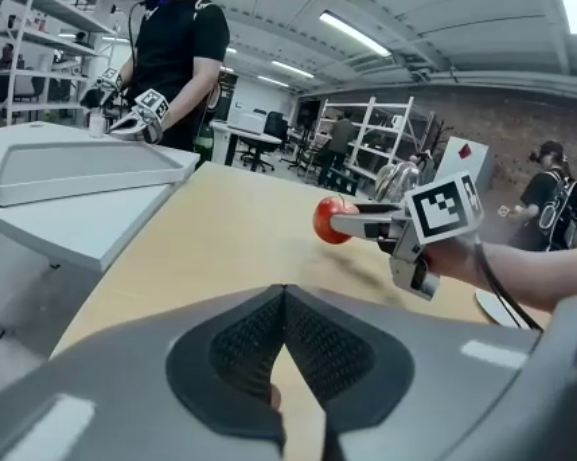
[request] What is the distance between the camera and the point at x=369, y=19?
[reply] 70.0 inches
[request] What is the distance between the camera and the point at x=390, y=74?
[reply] 119.5 inches
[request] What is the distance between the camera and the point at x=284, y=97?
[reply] 186.0 inches
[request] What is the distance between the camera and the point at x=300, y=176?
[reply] 164.1 inches
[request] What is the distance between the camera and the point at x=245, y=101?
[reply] 180.2 inches
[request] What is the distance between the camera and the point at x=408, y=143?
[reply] 123.3 inches
